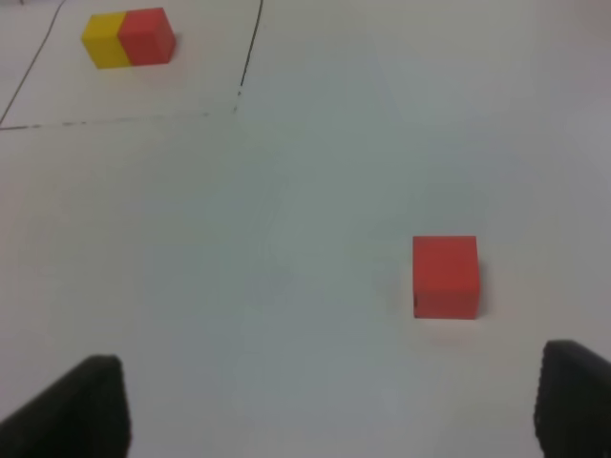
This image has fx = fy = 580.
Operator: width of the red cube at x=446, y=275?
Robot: about 39 mm
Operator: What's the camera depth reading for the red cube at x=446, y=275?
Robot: about 353 mm
